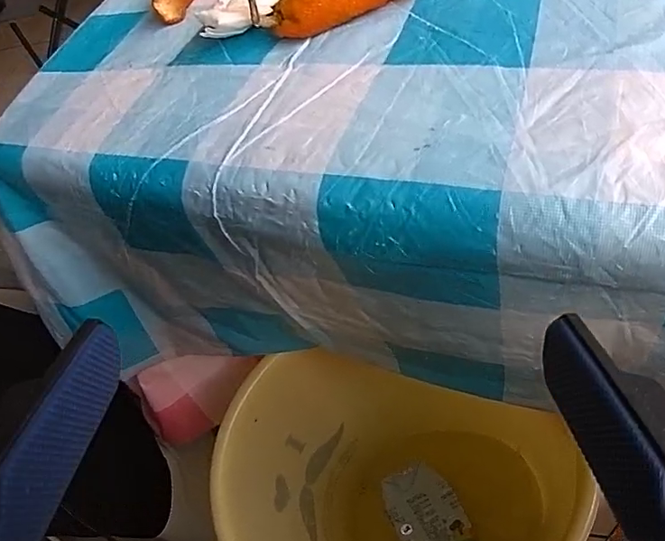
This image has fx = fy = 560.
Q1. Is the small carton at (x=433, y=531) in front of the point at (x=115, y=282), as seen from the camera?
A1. no

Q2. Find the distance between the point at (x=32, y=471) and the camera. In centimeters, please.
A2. 7.4

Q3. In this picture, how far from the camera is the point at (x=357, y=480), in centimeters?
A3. 46.8

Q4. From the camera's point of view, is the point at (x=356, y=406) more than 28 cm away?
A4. yes

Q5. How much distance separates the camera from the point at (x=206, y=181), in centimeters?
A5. 18.4

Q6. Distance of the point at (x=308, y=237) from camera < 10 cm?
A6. no

